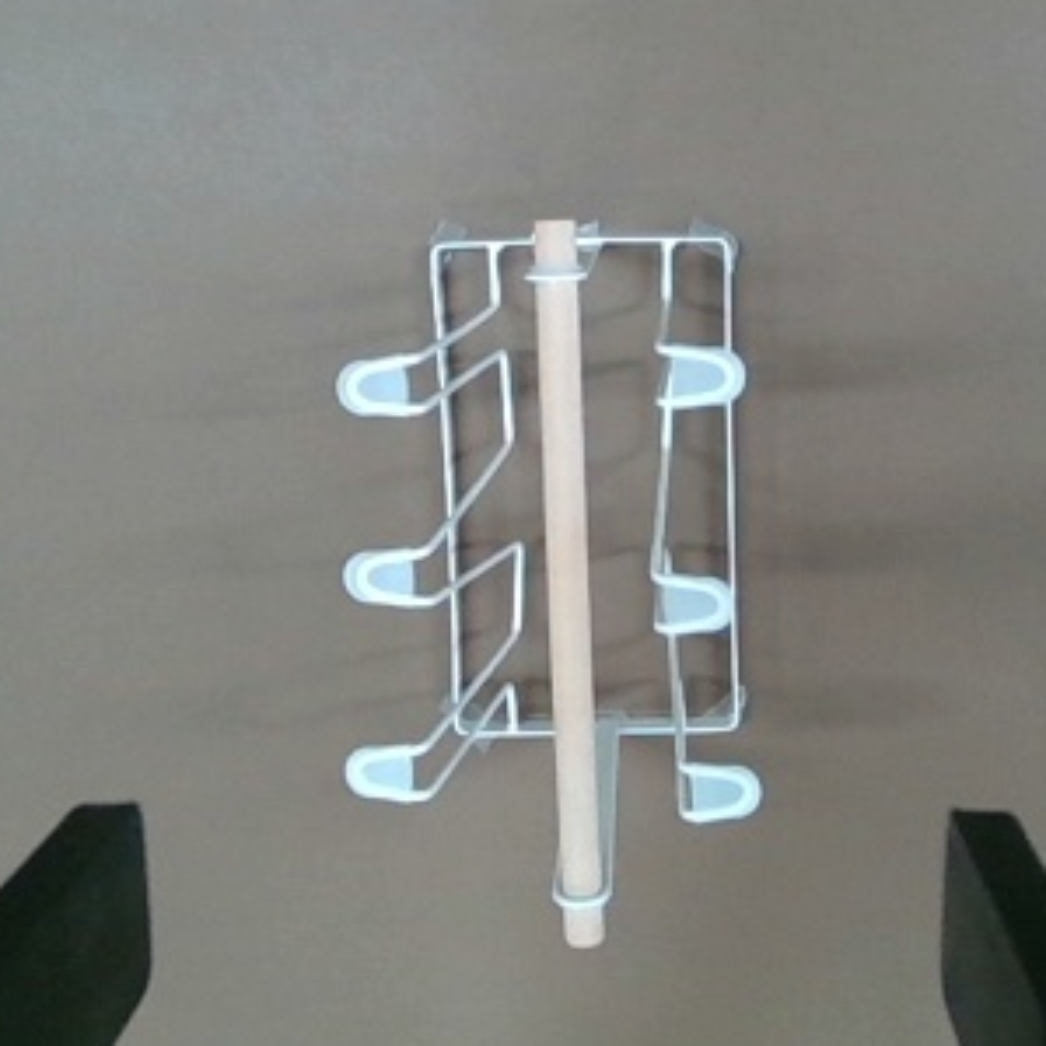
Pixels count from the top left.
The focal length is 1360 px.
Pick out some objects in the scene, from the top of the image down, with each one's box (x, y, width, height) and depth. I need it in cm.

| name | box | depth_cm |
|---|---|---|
| wooden dowel | [535, 220, 70, 728] | 43.5 |
| white wire rack | [336, 224, 427, 689] | 53.8 |

